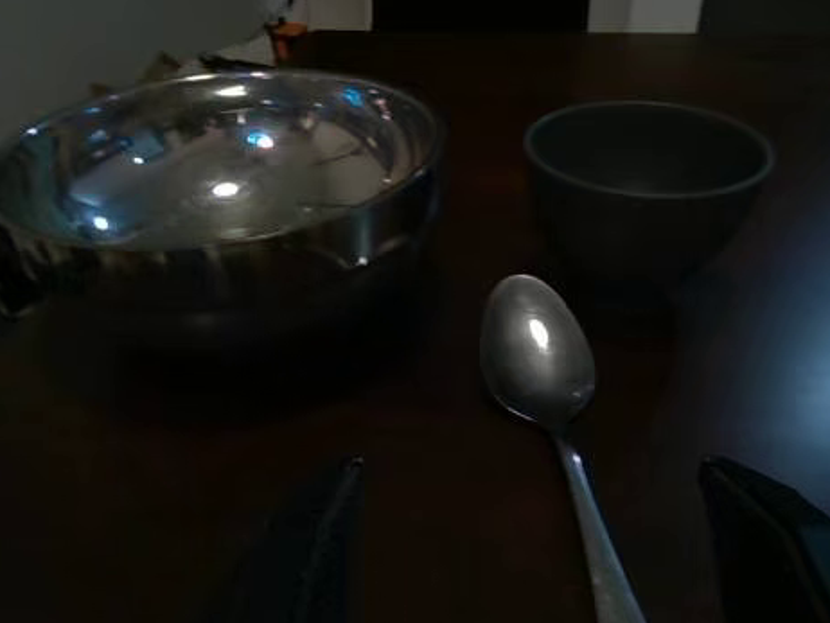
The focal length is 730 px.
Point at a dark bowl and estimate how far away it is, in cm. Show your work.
Location: (608, 216)
Opposite edges: (538, 216), (765, 176)
Apparent size = √((765 − 538)² + (216 − 176)²) = 230 px
Actual size ≈ 8.0 cm
Distance = focal length × actual size / apparent size = 730 × 8.0 / 230 = 25.4 cm
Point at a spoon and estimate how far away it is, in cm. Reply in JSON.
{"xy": [536, 359], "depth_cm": 24.4}
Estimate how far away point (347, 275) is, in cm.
24.0
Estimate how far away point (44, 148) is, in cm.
28.0
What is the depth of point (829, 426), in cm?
24.0
